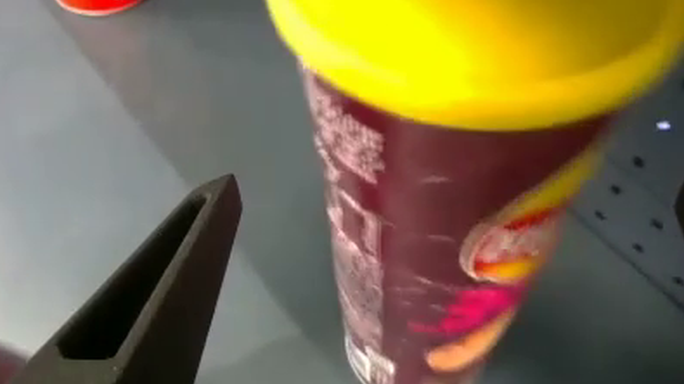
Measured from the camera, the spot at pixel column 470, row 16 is 0.078 m away.
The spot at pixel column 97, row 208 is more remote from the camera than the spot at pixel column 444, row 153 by 0.231 m.
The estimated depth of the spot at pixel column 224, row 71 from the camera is 0.366 m.
